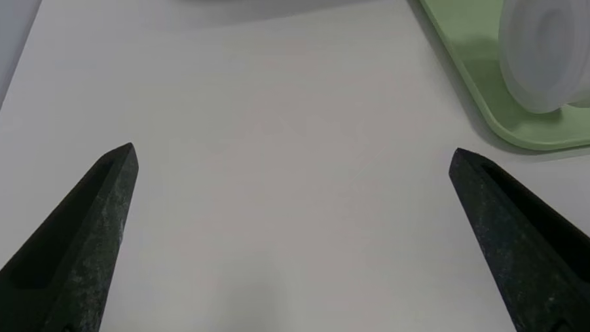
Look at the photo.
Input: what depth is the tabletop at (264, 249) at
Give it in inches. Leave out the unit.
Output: 11.4
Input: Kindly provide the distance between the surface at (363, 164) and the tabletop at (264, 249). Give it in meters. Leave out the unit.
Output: 0.100
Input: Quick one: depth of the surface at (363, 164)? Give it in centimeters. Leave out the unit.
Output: 32.6
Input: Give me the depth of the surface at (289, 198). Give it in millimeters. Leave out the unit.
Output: 312
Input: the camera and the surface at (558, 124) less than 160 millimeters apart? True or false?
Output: False.
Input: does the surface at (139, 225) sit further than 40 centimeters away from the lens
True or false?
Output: False.
